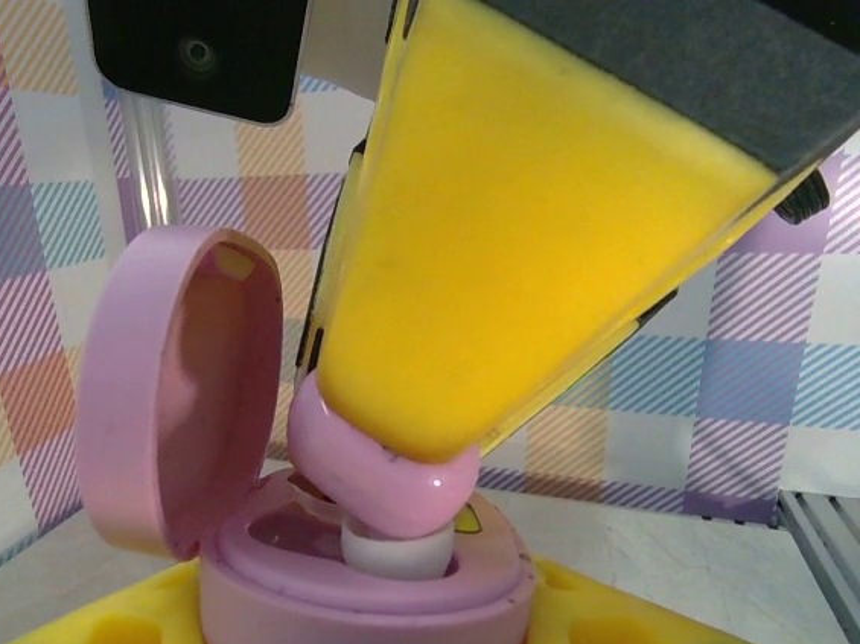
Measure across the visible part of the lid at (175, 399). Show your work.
Physical span ≈ 3.4 cm
Edges: (154, 551), (200, 228)
Span in pixels = √((200 − 154)² + (551 − 228)²) = 326 px
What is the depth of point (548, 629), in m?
0.063
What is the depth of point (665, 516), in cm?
59.7
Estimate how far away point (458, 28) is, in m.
0.044
